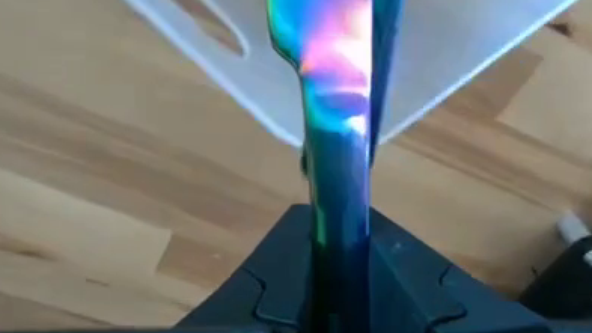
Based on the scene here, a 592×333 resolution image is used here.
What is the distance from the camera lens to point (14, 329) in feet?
1.019

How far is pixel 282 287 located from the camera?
68 millimetres

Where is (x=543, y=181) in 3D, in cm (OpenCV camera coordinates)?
(12.4, 0.7, 24.8)

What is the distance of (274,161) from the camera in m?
0.241

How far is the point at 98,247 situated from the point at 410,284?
0.790 feet

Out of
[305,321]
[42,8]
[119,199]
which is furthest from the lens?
[119,199]

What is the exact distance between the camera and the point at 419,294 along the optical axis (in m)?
0.067

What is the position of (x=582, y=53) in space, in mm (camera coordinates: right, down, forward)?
(124, -49, 210)

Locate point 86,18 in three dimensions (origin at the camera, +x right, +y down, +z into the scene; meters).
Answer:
(-0.089, -0.063, 0.201)

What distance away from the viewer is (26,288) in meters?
0.290

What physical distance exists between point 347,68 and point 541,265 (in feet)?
0.812

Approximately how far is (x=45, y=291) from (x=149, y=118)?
0.142m

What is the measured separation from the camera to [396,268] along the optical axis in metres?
0.074

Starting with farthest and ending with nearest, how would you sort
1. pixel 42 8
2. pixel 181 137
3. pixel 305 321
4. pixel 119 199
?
1. pixel 119 199
2. pixel 181 137
3. pixel 42 8
4. pixel 305 321

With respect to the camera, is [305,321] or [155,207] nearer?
[305,321]

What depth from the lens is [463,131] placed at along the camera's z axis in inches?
9.12

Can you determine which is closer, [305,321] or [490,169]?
[305,321]

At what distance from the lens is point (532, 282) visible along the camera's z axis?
26.2 cm

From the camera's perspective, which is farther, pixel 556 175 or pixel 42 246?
pixel 42 246

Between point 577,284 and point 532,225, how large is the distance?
3.5 cm

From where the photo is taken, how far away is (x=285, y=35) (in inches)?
3.21

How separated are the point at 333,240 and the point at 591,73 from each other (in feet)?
0.612
